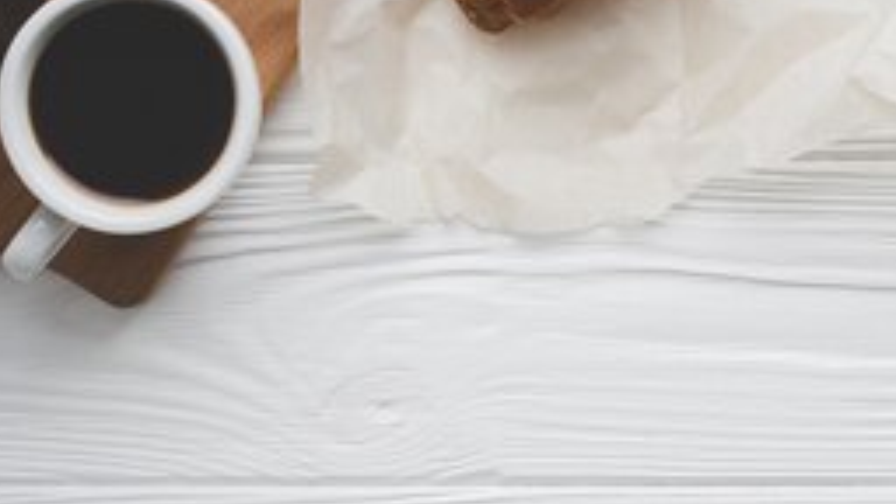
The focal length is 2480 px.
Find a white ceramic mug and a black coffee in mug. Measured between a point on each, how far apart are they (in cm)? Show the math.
White ceramic mug: at (61, 183), depth: about 78.9 cm
Black coffee in mug: at (134, 99), depth: about 80.1 cm
Offset in the image plane: about 3.4 cm
Depth offset = 80.1 - 78.9 = 1.2 cm
Distance = sqrt(offset in the image plane^2 + depth offset^2) = sqrt(3.4^2 + 1.2^2) = 3.6 cm
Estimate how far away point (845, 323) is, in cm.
88.3
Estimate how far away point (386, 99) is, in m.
0.855
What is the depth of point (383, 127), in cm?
85.7
